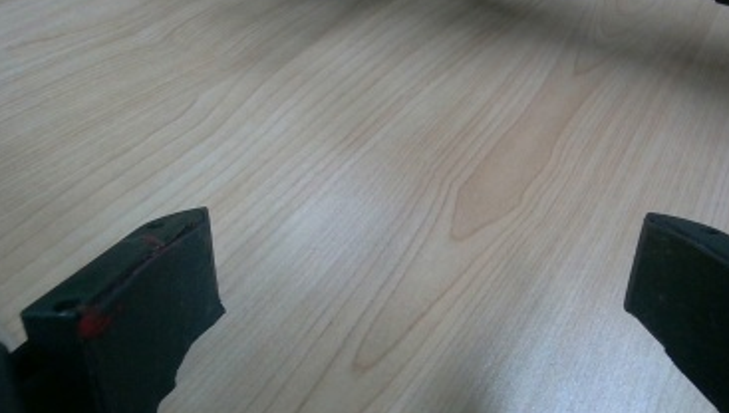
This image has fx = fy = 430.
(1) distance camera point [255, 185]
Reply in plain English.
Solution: I'd estimate 17.1 cm.
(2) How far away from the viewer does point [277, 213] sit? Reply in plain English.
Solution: I'd estimate 16.4 cm.
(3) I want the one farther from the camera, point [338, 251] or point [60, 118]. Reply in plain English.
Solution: Point [60, 118], by depth.
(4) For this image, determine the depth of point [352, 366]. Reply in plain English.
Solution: About 13.2 cm from the camera.
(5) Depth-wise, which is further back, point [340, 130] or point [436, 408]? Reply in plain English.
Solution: The more distant is point [340, 130].
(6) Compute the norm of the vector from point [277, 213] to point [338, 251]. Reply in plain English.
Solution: That's roughly 2.8 cm.
